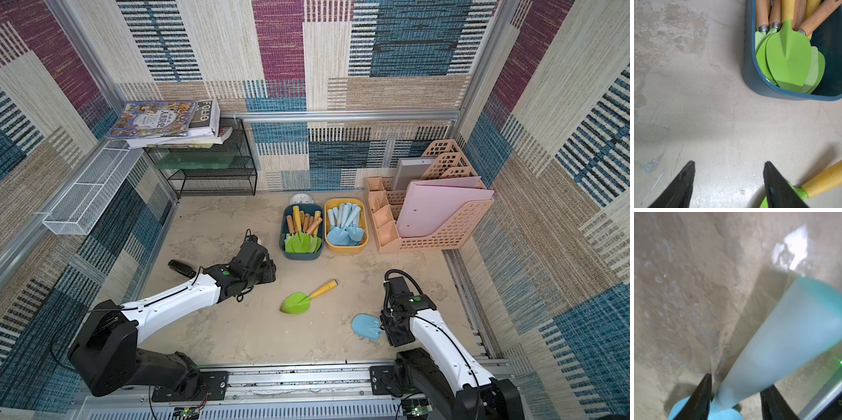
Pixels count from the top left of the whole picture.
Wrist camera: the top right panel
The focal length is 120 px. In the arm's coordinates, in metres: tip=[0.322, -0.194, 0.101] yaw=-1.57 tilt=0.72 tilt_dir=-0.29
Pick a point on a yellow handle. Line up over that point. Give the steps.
Yellow handle: pixel (832, 176)
Going straight down, the gripper lands at: (717, 149)
Error right in the picture ≈ 0.180 m
Error up in the picture ≈ -0.040 m
Picture right, in the arm's axes = (cos(yaw), sin(yaw)) = (cos(-1.57), sin(-1.57)) = (0.001, -1.000)
Picture up, in the arm's axes = (-sin(yaw), cos(yaw)) = (1.000, 0.001)
Move = error right × picture right + error up × picture up = 0.180 × (0.001, -1.000) + (-0.040) × (1.000, 0.001) = (-0.040, -0.180) m
New position = tip + move = (0.322, -0.194) + (-0.040, -0.180) = (0.282, -0.374) m
Distance to move = √((-0.040)² + (-0.180)²) = 0.184 m
Lined up already (within 0.02 m)? 0.184 ≥ 0.02, so no
